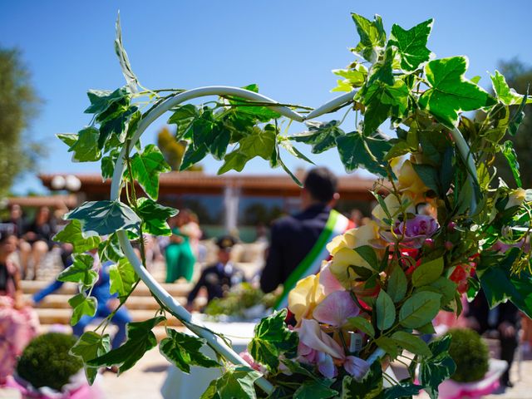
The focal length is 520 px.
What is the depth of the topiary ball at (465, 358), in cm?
336.7
